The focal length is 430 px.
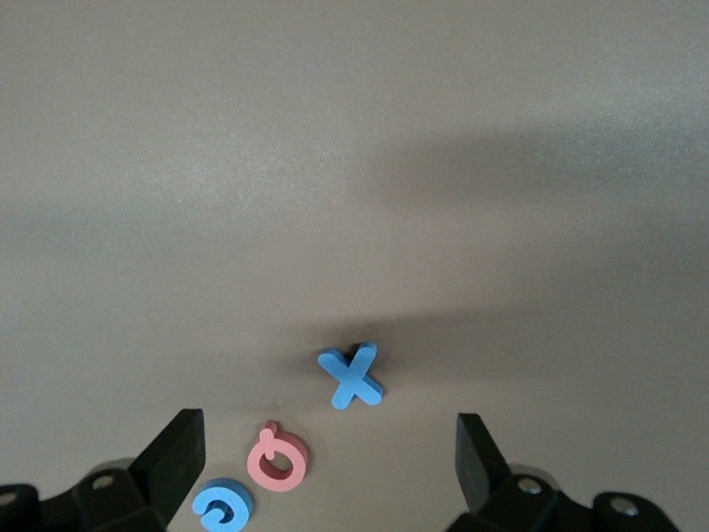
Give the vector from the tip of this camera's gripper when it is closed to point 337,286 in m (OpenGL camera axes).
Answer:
(0.000, 0.054, -0.050)

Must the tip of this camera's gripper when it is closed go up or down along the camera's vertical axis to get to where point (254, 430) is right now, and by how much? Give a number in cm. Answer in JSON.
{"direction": "down", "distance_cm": 2.6}

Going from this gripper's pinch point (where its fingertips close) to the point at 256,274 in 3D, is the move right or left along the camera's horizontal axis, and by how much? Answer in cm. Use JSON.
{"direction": "left", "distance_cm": 4.1}

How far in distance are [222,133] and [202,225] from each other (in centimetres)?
4.6

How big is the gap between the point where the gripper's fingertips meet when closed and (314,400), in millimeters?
67

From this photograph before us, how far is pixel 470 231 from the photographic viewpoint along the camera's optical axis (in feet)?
0.67

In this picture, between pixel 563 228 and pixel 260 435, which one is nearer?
pixel 563 228

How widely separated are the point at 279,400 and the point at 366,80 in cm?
16.7

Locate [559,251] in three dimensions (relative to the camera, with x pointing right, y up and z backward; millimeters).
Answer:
(95, 9, -201)

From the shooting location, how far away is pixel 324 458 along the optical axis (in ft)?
0.78

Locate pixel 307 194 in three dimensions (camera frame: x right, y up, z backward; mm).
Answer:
(-24, 36, -206)

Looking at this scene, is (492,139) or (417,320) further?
(417,320)

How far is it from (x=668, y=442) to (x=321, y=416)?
178mm

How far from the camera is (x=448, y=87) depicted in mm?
190

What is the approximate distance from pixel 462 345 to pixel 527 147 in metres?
0.10

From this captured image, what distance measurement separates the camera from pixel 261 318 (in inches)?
8.74

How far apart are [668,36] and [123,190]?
0.840 feet

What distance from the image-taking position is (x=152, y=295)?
0.23 meters

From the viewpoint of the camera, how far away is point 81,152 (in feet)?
0.69

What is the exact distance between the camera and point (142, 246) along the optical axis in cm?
21.9

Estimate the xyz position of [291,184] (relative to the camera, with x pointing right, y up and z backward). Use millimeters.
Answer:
(-32, 41, -205)

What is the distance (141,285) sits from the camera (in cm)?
22.4

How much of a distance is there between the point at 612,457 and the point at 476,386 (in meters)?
0.08

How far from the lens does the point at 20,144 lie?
213 millimetres

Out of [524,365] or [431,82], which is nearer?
[431,82]
